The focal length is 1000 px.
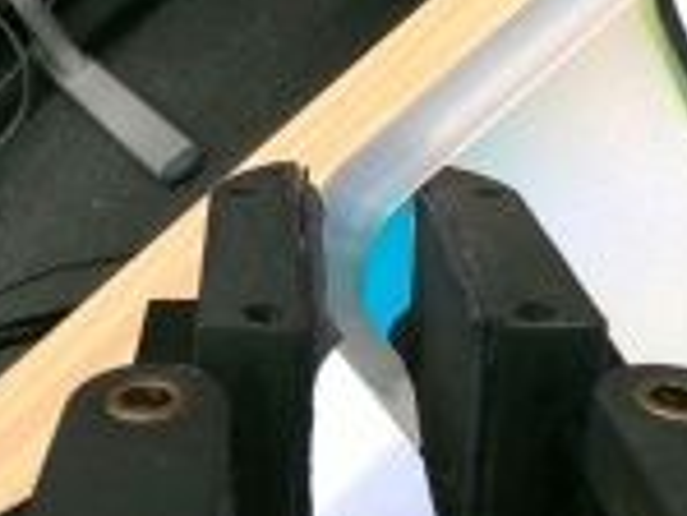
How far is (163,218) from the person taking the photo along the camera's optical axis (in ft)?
4.343

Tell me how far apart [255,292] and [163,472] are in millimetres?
25

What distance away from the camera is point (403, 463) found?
0.802ft

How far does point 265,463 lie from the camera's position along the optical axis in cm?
8.6

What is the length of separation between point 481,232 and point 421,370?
0.052 feet

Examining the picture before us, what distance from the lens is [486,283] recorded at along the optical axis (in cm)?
8.9

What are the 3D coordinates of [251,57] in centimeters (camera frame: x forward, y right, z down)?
(146.5, -13.7, -29.5)

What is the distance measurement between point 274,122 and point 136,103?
231 millimetres

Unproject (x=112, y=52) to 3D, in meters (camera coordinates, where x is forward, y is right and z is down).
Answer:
(1.613, -0.377, -0.334)

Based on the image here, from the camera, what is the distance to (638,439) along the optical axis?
0.071 meters

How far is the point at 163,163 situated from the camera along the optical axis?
1.341 meters

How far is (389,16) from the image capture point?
1.406 m

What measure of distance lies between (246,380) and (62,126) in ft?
5.023

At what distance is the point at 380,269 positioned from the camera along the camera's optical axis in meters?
0.117

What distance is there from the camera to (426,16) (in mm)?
378

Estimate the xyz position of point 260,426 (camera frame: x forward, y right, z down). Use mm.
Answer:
(85, -7, 14)
